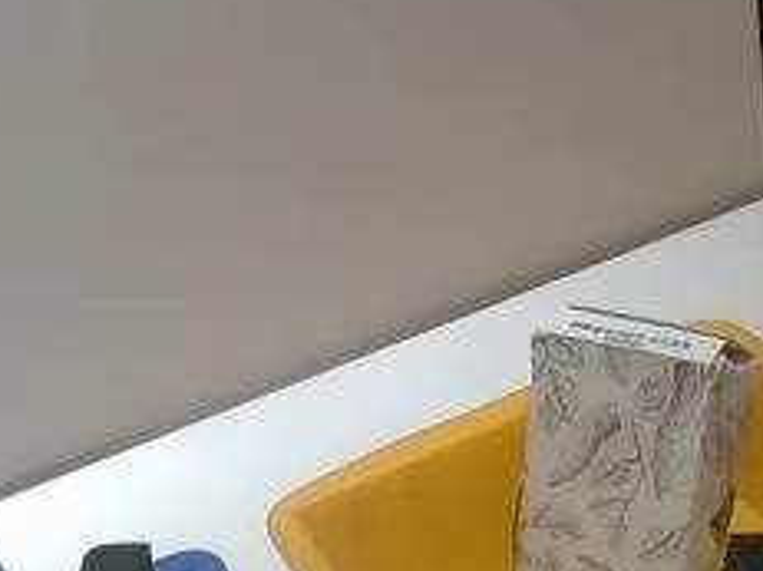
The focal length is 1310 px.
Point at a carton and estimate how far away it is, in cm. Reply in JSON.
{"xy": [635, 503], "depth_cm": 39.8}
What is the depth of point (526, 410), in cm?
45.2
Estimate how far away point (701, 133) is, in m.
0.670
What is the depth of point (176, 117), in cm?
54.0
